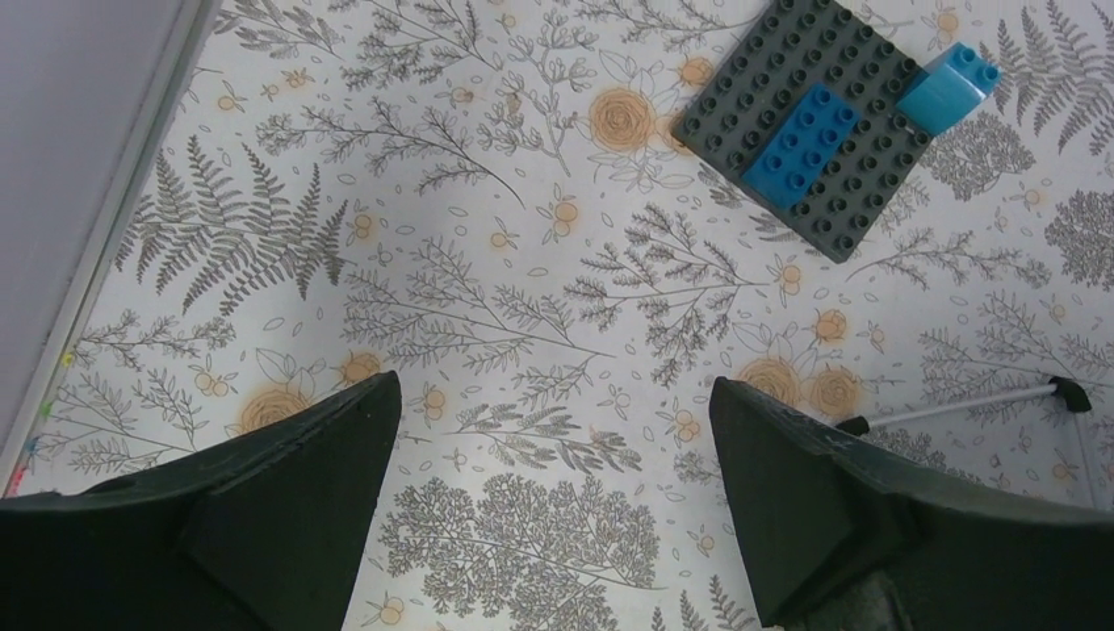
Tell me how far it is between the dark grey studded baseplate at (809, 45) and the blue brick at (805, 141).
Approximately 0.072 m.
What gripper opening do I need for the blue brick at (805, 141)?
Approximately 0.031 m.
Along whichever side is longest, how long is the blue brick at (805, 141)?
Approximately 0.068 m.
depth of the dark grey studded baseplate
Approximately 0.337 m.
